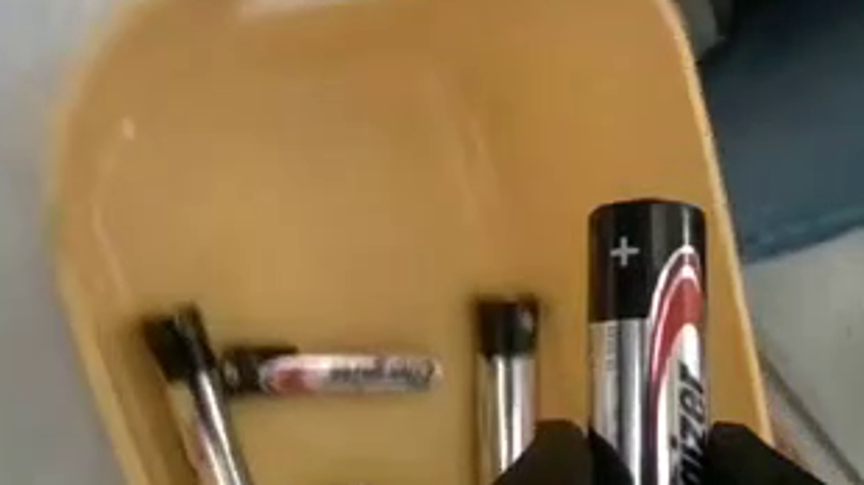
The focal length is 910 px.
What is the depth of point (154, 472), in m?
0.17
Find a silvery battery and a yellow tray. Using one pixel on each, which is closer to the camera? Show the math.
Silvery battery: at (650, 386), depth ≈ 9.2 cm
Yellow tray: at (366, 110), depth ≈ 18.9 cm
Depths: 9.2 < 18.9
Closer: silvery battery
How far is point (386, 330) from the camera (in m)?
0.20
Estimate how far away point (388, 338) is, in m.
0.20
